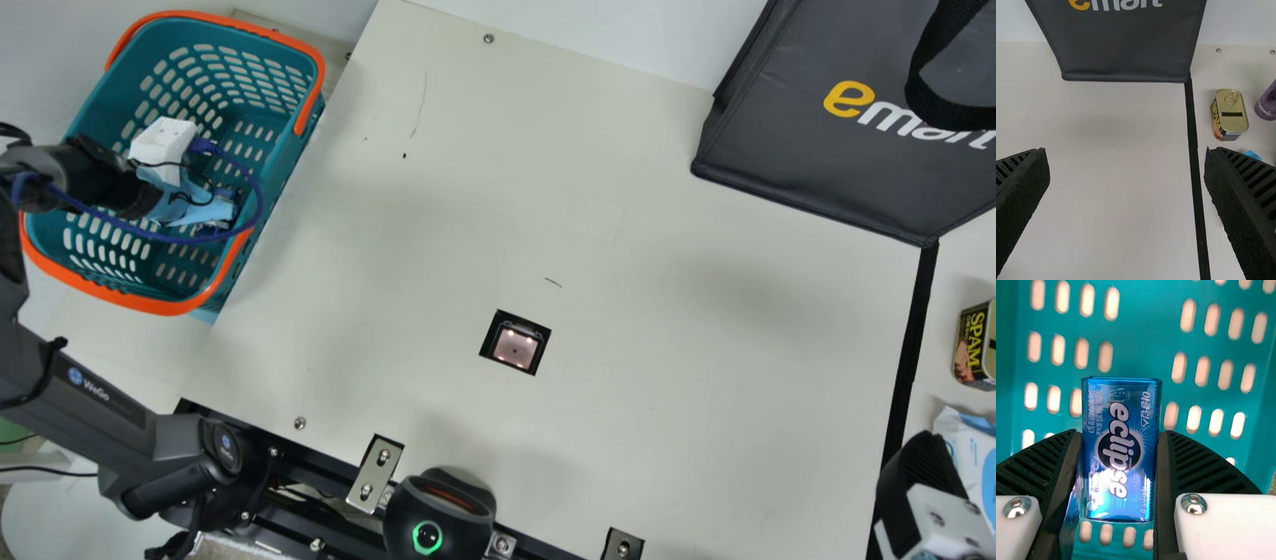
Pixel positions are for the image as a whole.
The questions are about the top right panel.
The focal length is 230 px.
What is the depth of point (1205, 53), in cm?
58.8
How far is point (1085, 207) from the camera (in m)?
0.420
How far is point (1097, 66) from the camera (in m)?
0.506
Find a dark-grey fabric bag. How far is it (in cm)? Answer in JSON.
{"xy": [1125, 50], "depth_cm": 46.3}
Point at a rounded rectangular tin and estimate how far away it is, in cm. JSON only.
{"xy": [1229, 114], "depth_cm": 45.6}
